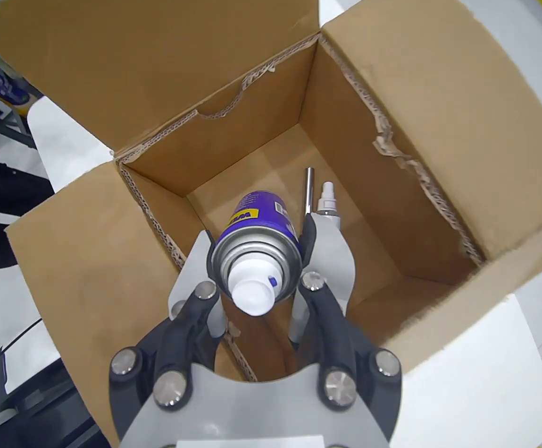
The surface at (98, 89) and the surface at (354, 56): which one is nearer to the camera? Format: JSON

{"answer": "surface at (98, 89)"}

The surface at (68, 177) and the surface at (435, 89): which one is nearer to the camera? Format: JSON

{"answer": "surface at (435, 89)"}

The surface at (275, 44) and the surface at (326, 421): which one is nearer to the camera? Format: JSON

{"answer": "surface at (326, 421)"}

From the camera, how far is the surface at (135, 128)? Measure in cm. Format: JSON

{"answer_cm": 19.5}

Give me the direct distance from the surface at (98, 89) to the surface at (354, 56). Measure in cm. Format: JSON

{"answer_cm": 21.2}

